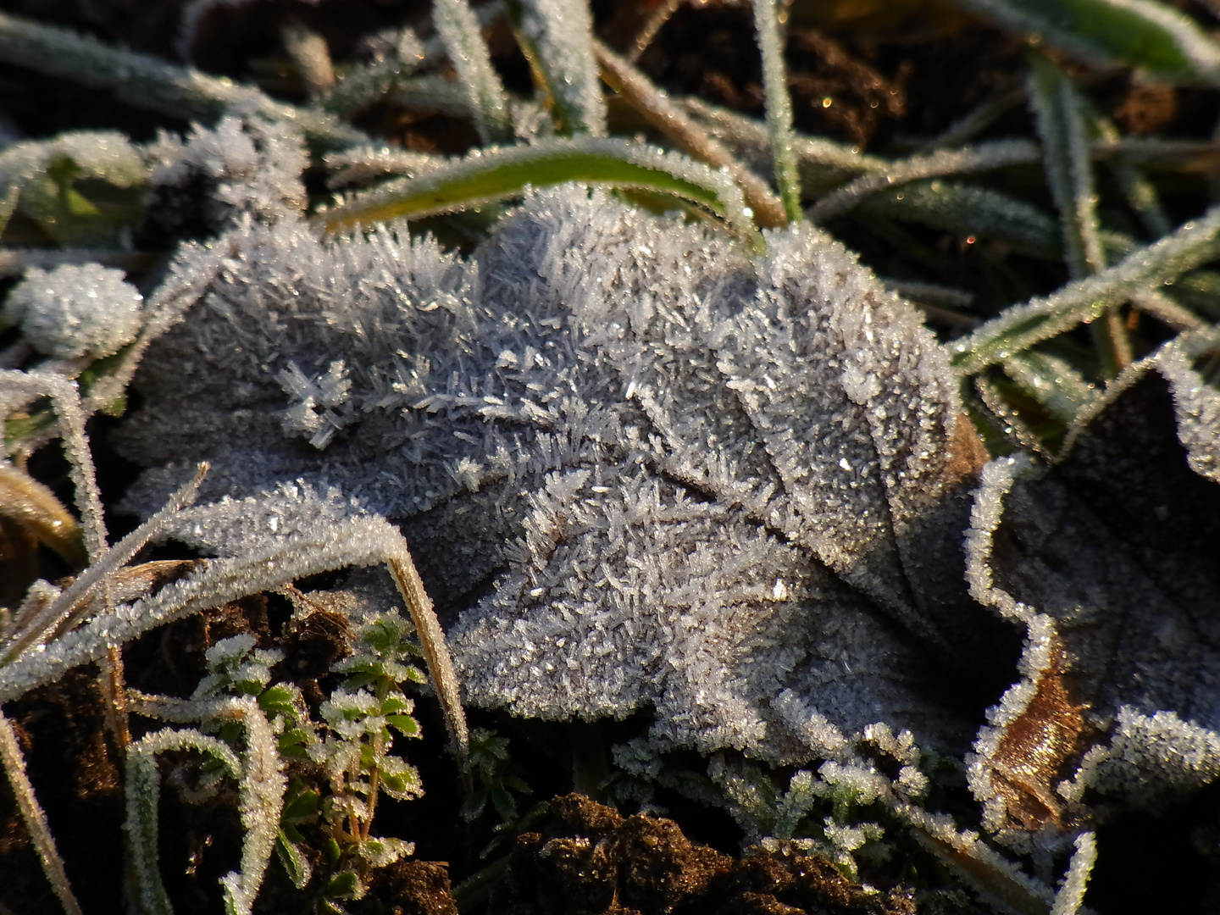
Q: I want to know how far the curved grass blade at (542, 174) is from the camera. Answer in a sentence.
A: From where the picture was taken, the curved grass blade at (542, 174) is about 5 inches away.
